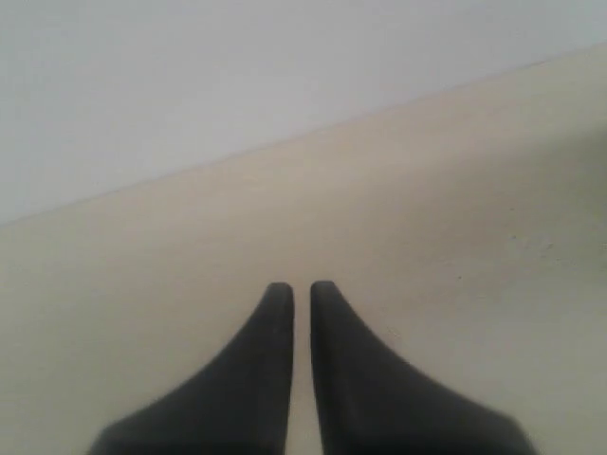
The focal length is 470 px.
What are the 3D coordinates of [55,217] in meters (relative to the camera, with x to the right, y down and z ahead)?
(-0.355, 0.016, 0.680)

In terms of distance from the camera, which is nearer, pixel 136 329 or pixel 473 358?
pixel 473 358

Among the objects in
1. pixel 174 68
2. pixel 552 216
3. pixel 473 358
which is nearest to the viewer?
pixel 473 358

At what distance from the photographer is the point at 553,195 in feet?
1.404

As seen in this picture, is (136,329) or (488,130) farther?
(488,130)

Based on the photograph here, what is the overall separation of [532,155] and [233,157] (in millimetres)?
395

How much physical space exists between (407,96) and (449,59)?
0.235 feet

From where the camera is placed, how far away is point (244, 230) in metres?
0.517

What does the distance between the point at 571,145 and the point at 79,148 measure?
2.015 ft

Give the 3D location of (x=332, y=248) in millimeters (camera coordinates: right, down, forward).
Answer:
(30, 41, 449)

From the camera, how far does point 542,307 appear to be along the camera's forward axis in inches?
13.09

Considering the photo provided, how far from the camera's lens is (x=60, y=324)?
464mm

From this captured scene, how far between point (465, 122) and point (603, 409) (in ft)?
1.274

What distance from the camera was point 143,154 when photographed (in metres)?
0.674

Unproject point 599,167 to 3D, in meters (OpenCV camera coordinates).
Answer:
(0.281, -0.037, 0.445)

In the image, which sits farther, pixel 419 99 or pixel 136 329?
pixel 419 99

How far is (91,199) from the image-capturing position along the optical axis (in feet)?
2.301

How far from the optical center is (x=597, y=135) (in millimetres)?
488

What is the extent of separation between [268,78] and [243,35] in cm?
6.4

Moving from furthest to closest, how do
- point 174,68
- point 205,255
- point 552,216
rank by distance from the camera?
point 174,68 → point 205,255 → point 552,216

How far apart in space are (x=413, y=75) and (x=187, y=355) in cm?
47.3

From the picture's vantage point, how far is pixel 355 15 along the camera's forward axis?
0.594 metres

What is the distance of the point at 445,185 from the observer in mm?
486
